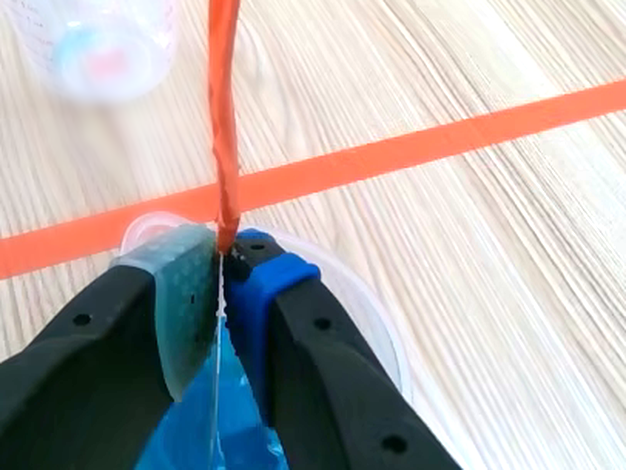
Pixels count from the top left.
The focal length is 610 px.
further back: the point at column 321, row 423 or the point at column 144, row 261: the point at column 144, row 261
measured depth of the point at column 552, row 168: 32.2cm
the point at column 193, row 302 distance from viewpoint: 11.5cm
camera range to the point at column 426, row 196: 30.2cm
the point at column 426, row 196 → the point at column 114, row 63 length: 16.1cm
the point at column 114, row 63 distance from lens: 27.3cm
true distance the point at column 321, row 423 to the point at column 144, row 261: 4.5cm
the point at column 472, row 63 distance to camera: 35.4cm
